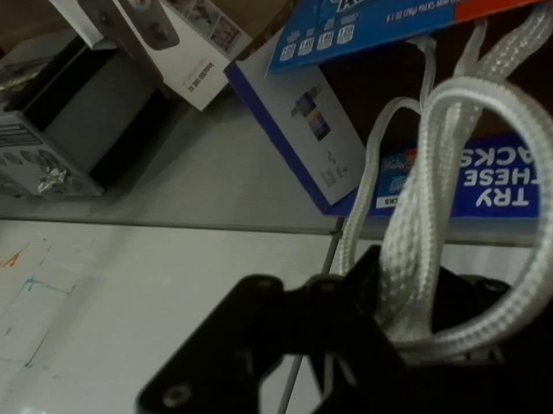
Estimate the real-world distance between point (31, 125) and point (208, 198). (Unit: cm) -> 21.5 cm
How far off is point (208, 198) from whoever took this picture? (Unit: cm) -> 54.4 cm
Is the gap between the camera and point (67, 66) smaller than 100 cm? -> Yes
